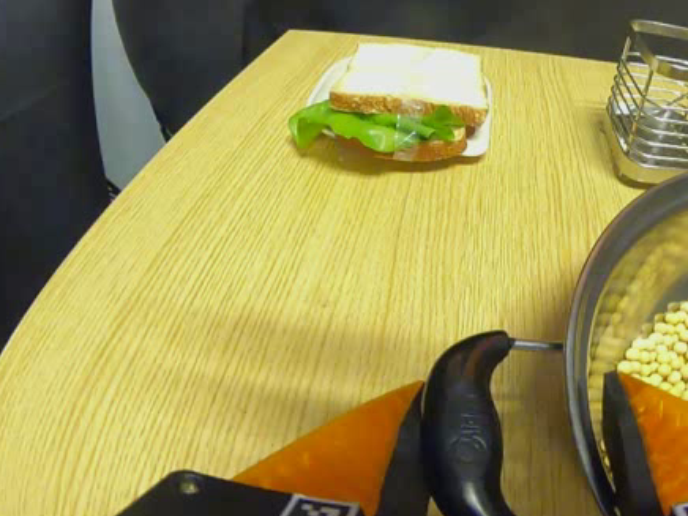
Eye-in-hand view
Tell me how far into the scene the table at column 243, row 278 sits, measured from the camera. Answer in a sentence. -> The camera is separated from the table at column 243, row 278 by 10.6 inches.
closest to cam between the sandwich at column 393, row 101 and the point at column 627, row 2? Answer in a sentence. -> Between the sandwich at column 393, row 101 and the point at column 627, row 2, the one that comes first in depth is the sandwich at column 393, row 101.
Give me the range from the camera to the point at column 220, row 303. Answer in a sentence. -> The distance from the camera to the point at column 220, row 303 comes out to 10.1 inches.
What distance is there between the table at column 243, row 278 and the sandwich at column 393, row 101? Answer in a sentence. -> A string stretched from the table at column 243, row 278 to the sandwich at column 393, row 101 would measure 6.4 inches.
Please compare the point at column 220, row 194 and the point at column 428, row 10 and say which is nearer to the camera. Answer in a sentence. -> Of the point at column 220, row 194 and the point at column 428, row 10, the shallower in depth is the point at column 220, row 194.
